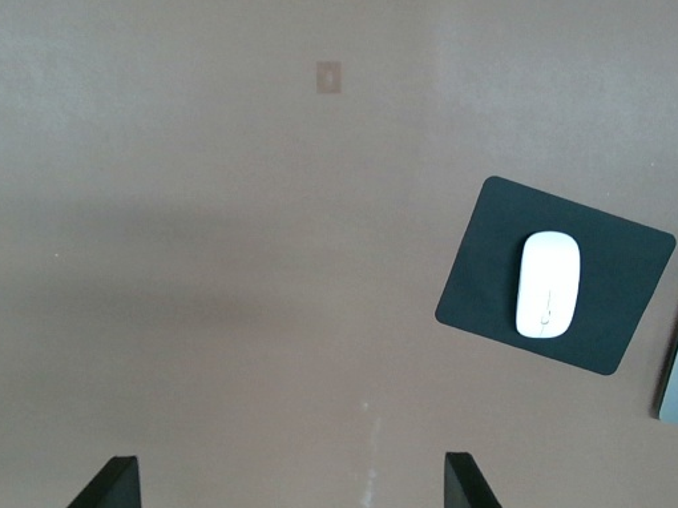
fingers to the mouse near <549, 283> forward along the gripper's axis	349 mm
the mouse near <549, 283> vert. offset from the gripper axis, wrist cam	Up: 17 mm
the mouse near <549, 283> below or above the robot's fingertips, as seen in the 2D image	Above
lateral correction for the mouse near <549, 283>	Right
